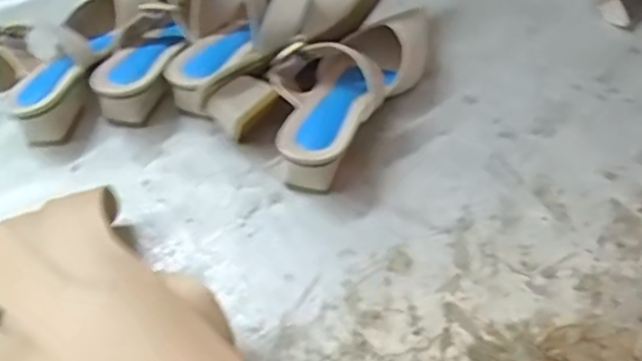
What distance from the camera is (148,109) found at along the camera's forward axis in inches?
23.97

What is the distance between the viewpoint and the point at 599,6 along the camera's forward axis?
0.646 metres

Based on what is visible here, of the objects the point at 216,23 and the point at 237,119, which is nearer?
the point at 237,119

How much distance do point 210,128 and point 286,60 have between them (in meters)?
0.094

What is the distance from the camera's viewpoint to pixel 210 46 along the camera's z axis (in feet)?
2.070

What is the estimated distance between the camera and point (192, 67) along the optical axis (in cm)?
60.6

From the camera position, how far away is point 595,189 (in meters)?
0.516

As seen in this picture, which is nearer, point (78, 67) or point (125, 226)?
point (125, 226)

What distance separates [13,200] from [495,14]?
0.493 meters

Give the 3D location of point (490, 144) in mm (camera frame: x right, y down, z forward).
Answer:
(144, -30, 554)

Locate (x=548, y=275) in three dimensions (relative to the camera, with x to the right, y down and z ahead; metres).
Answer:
(0.162, 0.068, 0.464)

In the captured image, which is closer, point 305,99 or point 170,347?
point 170,347

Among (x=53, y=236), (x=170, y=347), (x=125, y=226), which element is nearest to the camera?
(x=170, y=347)

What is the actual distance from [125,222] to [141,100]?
4.83 inches

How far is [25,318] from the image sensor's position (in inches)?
17.00

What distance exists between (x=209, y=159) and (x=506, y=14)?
1.106 feet

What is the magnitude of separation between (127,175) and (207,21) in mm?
177

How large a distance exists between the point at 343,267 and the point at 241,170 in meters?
0.136

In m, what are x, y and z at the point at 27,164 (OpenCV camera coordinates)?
(-0.264, -0.014, 0.594)

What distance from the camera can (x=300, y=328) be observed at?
0.463 meters

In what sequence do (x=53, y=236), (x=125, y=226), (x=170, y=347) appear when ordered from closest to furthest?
(x=170, y=347)
(x=53, y=236)
(x=125, y=226)

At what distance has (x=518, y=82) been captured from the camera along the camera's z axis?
0.606 m

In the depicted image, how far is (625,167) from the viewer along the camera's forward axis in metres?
0.522
